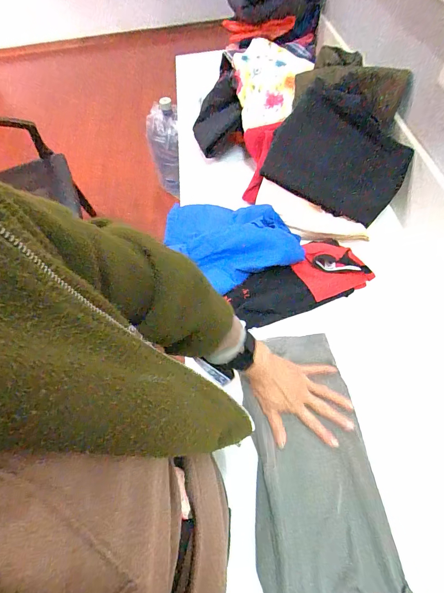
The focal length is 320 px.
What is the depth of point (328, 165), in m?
0.629
